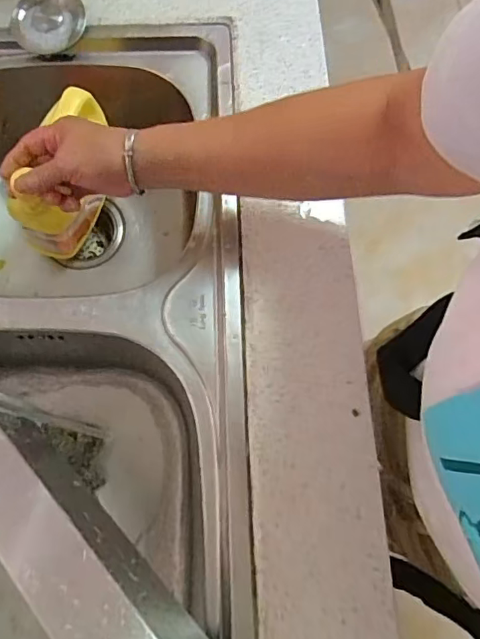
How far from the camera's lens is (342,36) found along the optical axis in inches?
60.61

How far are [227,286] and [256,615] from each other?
24.5 centimetres

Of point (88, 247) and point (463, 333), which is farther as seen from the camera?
point (88, 247)

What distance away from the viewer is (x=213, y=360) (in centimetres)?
47.8

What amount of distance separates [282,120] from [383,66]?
4.743ft

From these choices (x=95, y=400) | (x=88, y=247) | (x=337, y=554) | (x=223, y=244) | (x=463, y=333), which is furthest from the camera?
(x=88, y=247)

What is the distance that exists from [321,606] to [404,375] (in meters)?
0.179

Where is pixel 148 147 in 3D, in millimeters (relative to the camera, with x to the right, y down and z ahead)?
(-72, -136, 390)

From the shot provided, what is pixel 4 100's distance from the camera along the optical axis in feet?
1.944

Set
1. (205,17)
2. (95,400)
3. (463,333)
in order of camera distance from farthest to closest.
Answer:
(95,400) > (205,17) > (463,333)

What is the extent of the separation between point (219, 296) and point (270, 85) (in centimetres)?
23.7

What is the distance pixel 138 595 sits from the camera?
41.0 cm

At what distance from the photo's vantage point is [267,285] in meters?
0.481

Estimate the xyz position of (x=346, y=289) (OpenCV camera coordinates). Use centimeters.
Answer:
(9.1, -3.1, 48.4)

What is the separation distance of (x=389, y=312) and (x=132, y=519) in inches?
36.14

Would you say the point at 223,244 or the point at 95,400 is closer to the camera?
the point at 223,244

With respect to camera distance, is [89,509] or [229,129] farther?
[89,509]

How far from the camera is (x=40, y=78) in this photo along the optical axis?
560 mm

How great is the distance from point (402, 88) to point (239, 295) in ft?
0.716

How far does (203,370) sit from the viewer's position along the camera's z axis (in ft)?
1.569

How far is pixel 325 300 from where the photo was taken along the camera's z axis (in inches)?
18.93

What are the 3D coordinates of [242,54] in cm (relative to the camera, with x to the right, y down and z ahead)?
(0.4, -29.1, 53.7)

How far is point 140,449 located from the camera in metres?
0.676
